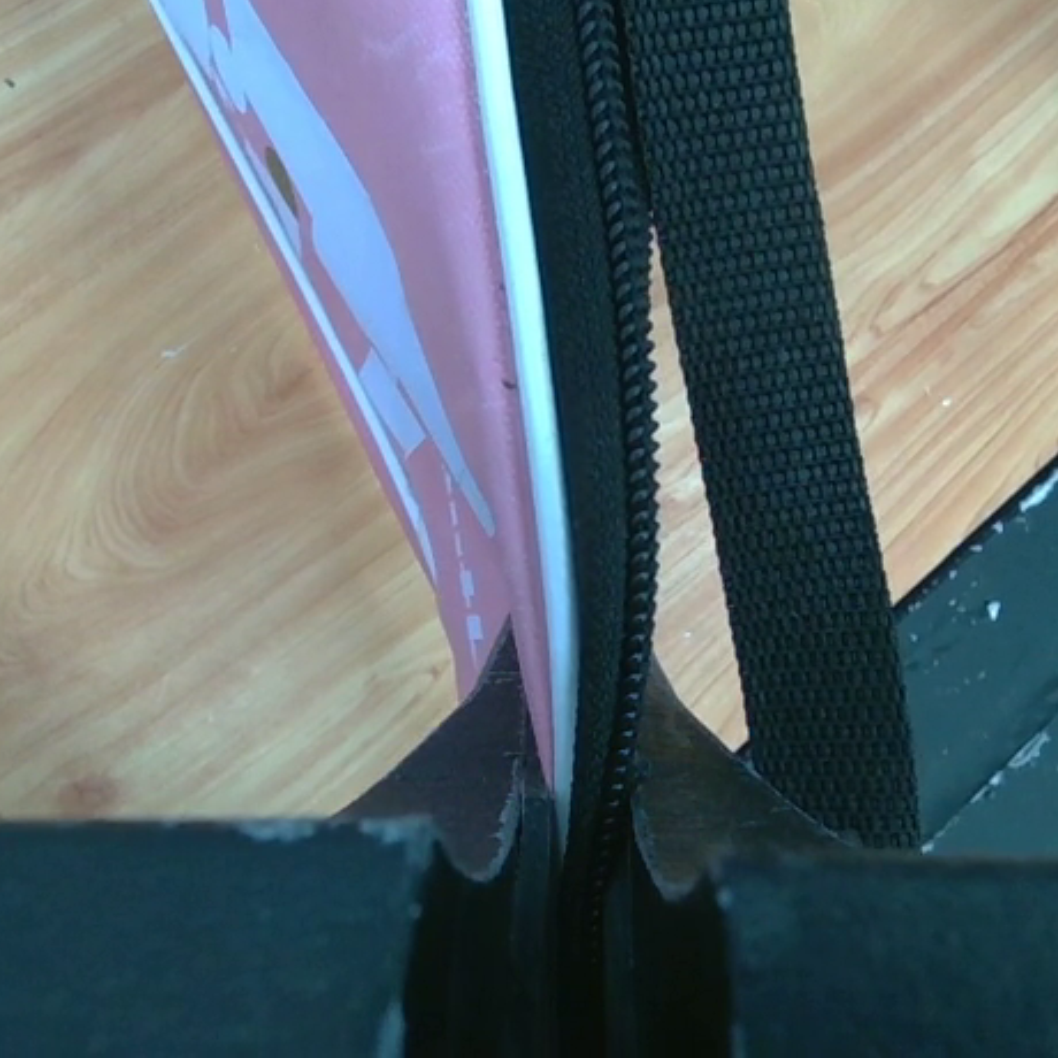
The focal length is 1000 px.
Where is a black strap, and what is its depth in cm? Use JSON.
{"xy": [709, 35], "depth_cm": 9.3}
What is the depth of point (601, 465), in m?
0.089
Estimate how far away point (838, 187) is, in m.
0.328
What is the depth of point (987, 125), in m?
0.341
